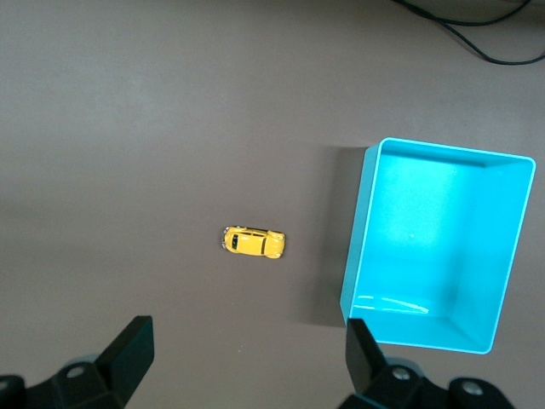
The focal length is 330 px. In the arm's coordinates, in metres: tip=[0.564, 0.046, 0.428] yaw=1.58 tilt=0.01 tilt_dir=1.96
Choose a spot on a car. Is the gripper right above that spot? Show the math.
Car: at (243, 240)
Where the gripper would land: (264, 211)
Offset right in the picture ≈ -0.037 m
Offset up in the picture ≈ -0.045 m
Picture right, in the arm's axes = (cos(yaw), sin(yaw)) = (cos(1.58), sin(1.58)) = (-0.009, 1.000)
Picture up, in the arm's axes = (-sin(yaw), cos(yaw)) = (-1.000, -0.009)
Move = offset right × picture right + offset up × picture up = -0.037 × (-0.009, 1.000) + (-0.045) × (-1.000, -0.009) = (0.045, -0.037) m
Target = tip + move = (0.564, 0.046) + (0.045, -0.037) = (0.609, 0.009) m
Length of the move = √(0.045² + (-0.037)²) = 0.058 m
Lined up (within 0.02 m)? 0.058 ≥ 0.02, so no
